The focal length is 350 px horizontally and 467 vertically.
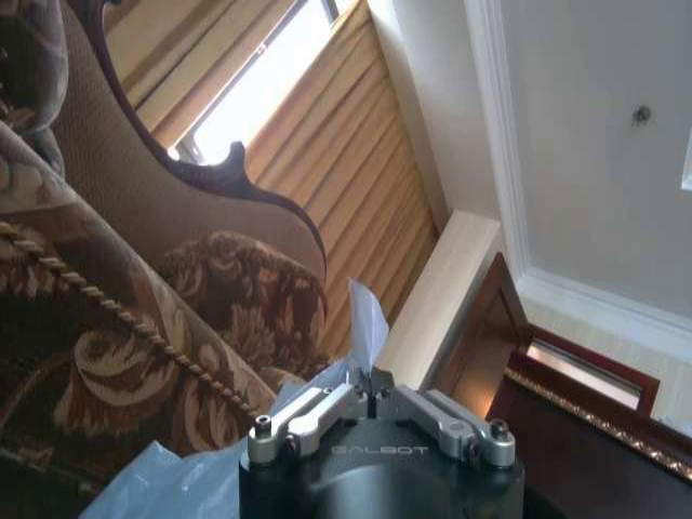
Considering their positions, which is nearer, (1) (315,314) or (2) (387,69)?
(1) (315,314)

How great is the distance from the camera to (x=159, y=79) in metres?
1.74

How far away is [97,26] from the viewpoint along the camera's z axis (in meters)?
1.15

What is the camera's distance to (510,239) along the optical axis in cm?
303.8

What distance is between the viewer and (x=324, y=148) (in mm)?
2589

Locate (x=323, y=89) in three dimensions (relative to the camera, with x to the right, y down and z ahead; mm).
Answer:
(-191, -924, 2481)

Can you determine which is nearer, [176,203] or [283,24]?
[176,203]

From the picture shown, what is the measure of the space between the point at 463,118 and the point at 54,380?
257.2cm

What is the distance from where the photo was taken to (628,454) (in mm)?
566

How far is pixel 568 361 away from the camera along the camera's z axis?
292.5 cm

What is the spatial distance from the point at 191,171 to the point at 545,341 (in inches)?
117.30

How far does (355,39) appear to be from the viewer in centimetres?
257.6

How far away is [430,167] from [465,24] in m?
1.17

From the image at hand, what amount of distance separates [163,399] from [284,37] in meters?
2.41

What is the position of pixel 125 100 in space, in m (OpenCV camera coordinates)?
(-0.788, -0.430, 1.225)

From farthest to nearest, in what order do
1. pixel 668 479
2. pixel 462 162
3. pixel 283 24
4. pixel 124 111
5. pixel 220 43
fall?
1. pixel 462 162
2. pixel 283 24
3. pixel 220 43
4. pixel 124 111
5. pixel 668 479

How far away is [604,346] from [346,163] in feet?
7.77

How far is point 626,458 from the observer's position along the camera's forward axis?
0.56m

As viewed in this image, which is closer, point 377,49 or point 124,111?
point 124,111

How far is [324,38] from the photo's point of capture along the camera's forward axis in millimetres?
2433

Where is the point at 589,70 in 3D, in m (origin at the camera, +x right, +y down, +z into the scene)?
(1.363, -0.824, 1.992)

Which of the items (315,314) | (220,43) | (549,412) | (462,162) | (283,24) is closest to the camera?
(549,412)

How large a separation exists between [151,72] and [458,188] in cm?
229.9
